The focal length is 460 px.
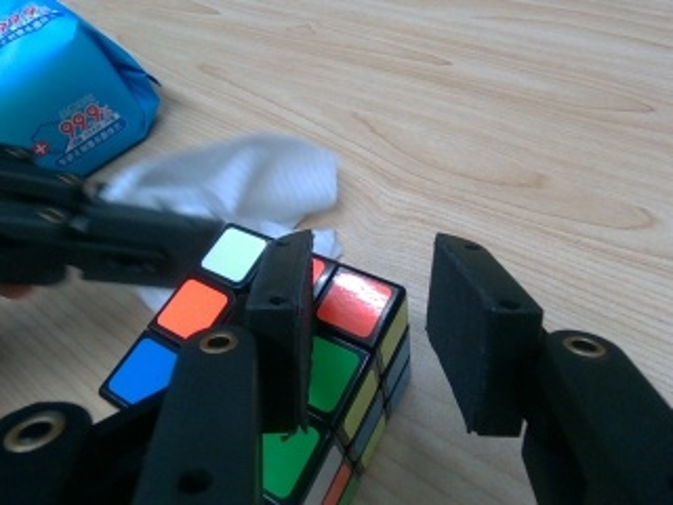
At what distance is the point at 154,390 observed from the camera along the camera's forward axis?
88mm

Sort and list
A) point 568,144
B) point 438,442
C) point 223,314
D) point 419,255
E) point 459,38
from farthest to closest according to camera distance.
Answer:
1. point 459,38
2. point 568,144
3. point 419,255
4. point 438,442
5. point 223,314

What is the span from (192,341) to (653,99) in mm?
233

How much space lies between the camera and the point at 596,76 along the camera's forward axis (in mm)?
224

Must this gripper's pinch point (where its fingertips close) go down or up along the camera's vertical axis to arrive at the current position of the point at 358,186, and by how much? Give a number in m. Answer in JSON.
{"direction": "up", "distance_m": 0.036}

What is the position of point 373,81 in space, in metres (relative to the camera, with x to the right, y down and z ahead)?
(0.020, -0.093, 0.249)

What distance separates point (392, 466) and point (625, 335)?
0.287ft

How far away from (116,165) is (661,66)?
0.278 metres

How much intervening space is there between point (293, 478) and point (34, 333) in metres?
0.163

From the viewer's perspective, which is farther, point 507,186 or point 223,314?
point 507,186

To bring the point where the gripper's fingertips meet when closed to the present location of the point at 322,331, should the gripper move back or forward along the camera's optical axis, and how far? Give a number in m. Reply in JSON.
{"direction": "back", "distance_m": 0.021}

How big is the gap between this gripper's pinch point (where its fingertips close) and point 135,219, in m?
0.067

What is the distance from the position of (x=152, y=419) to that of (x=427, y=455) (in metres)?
0.099

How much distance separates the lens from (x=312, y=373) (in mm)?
86

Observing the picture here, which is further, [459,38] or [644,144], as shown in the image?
[459,38]

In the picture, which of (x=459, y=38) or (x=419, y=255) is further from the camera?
(x=459, y=38)

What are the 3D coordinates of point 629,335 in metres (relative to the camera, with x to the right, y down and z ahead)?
(0.096, 0.027, 0.151)

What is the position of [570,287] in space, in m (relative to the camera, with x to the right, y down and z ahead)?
(0.083, 0.012, 0.163)

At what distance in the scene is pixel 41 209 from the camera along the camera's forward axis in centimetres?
11.9

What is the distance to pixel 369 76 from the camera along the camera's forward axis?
25.2 centimetres

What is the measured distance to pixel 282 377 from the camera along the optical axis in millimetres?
72

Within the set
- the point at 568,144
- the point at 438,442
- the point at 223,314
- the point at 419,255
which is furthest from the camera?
the point at 568,144

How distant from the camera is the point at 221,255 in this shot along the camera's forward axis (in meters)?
0.105

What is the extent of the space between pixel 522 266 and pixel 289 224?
94 millimetres

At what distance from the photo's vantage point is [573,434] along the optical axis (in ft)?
0.188

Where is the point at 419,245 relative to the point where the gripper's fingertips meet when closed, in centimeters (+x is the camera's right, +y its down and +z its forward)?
(2.7, -0.9, 7.1)

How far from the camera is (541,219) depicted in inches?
7.15
